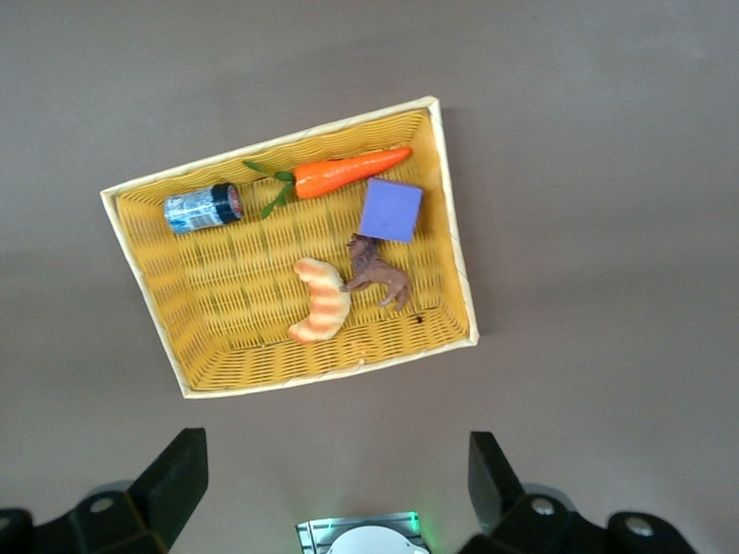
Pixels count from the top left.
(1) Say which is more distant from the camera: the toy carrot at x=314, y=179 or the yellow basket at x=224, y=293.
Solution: the yellow basket
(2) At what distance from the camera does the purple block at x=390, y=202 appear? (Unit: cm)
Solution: 50.1 cm
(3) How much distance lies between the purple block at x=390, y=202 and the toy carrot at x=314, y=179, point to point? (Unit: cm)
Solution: 9.4 cm
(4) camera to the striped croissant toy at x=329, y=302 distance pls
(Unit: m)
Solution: 0.561 m
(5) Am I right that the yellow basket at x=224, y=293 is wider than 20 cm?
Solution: yes
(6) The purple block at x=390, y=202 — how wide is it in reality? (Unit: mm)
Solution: 61 mm
